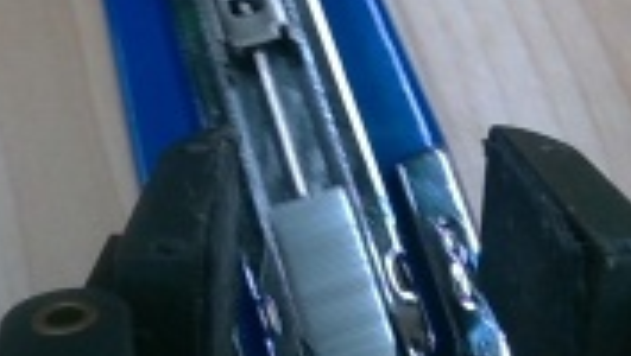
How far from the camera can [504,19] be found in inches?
6.21

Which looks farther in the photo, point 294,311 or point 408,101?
point 408,101

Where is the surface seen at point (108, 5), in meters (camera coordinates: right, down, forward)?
(-0.040, -0.033, 0.147)

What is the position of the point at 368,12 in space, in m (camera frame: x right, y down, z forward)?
(0.010, -0.031, 0.144)

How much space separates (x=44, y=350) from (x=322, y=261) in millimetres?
58

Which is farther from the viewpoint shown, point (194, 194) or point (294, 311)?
point (294, 311)

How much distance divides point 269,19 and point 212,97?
17mm

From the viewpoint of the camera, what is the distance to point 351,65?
14.1cm

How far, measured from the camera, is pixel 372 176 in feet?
0.42

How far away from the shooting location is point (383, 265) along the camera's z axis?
0.12m

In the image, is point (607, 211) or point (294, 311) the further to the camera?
point (294, 311)

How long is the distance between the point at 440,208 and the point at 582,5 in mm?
57

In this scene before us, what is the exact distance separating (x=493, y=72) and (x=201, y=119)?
6.0 cm

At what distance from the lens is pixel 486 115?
154 millimetres

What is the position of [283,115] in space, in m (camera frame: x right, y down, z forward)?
(-0.005, -0.011, 0.130)

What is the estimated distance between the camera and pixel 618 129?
15.2 centimetres

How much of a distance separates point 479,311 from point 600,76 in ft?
0.19

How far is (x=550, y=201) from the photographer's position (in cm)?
8.3

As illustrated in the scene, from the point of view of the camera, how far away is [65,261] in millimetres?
149

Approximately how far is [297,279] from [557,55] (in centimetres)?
7.6

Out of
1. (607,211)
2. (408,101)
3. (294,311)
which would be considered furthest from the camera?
(408,101)

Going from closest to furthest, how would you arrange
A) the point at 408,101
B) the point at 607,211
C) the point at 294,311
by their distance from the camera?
the point at 607,211, the point at 294,311, the point at 408,101

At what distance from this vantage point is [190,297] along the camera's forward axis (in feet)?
0.24
